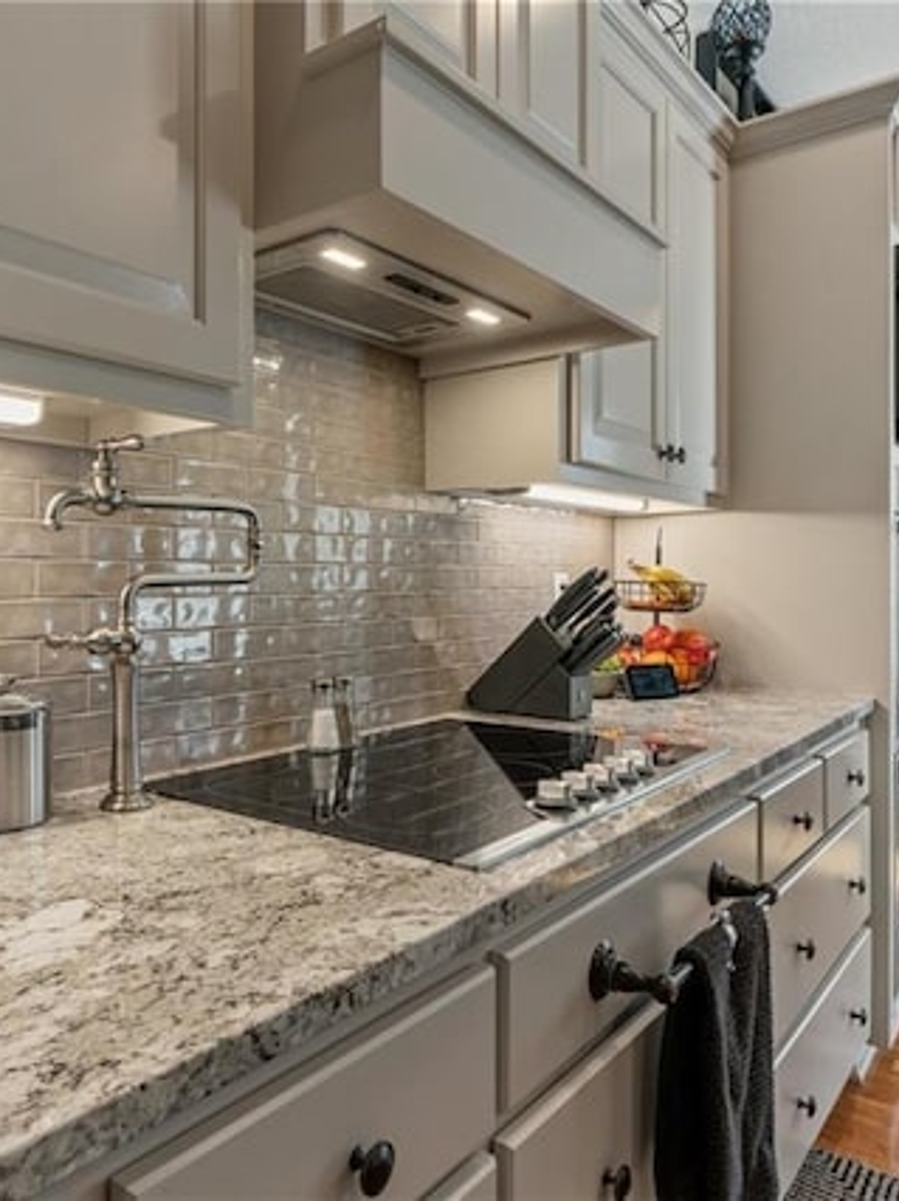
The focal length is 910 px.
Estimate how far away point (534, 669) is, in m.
1.980
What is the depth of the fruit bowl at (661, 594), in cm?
239.8
